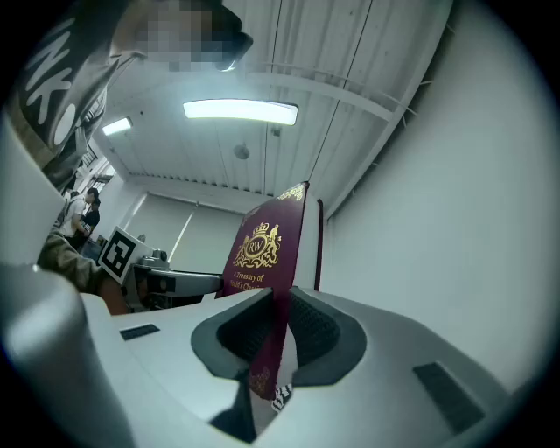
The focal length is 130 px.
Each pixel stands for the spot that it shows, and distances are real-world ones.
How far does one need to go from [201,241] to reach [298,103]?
8.450 ft

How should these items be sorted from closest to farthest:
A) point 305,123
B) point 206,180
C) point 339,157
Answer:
point 305,123
point 339,157
point 206,180

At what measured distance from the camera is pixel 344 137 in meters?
1.334

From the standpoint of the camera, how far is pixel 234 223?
2.481 metres

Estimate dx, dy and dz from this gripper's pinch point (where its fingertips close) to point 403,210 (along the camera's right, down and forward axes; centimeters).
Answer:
(108.6, -16.4, 80.1)

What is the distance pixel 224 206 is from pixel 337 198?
6.804 ft

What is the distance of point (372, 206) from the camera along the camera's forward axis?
1.376m

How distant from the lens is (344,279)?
5.184ft

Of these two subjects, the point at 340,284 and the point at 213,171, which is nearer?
the point at 340,284

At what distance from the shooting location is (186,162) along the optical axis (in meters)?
2.055

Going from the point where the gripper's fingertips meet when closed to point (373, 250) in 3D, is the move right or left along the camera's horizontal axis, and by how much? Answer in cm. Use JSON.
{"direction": "right", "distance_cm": 98.2}

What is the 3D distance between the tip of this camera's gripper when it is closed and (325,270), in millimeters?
2191

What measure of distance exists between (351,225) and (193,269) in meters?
2.642

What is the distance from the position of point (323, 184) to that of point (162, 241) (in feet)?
10.434

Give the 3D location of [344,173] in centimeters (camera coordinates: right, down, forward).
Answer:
(93.4, -72.5, 176.4)

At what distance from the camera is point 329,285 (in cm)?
188.7

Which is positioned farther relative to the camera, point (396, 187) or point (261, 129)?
point (261, 129)

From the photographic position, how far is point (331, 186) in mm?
2031

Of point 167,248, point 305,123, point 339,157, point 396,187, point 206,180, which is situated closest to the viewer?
point 396,187

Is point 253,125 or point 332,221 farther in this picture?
point 332,221

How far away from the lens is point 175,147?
1.769 meters

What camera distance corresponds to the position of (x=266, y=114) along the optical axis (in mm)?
1000

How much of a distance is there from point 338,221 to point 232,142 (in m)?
2.112

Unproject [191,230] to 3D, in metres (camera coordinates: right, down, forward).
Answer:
(-1.747, 0.147, 2.296)

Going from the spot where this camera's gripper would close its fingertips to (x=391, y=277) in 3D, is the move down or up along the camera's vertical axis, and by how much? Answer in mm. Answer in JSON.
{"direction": "down", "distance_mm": 412}

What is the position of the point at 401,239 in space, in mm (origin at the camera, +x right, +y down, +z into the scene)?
(1021, 138, 887)

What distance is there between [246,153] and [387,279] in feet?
6.264
